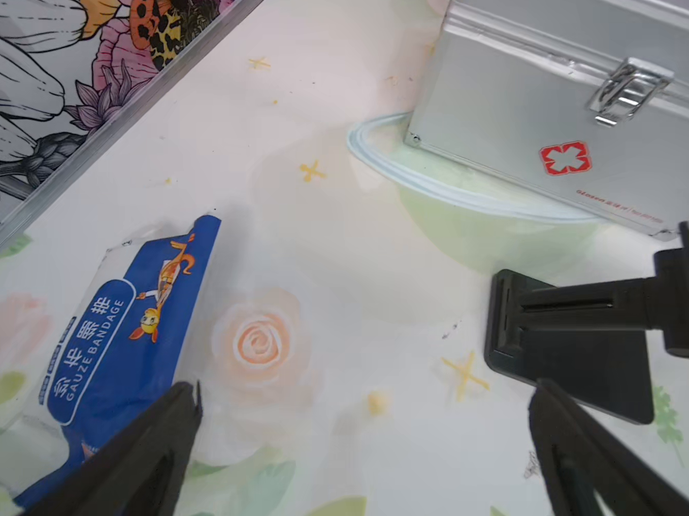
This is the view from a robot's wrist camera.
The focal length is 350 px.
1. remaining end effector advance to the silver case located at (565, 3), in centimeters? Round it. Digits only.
16
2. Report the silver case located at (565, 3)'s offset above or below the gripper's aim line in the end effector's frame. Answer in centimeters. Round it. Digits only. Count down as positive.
-10
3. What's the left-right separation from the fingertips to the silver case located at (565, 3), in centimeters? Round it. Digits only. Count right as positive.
11
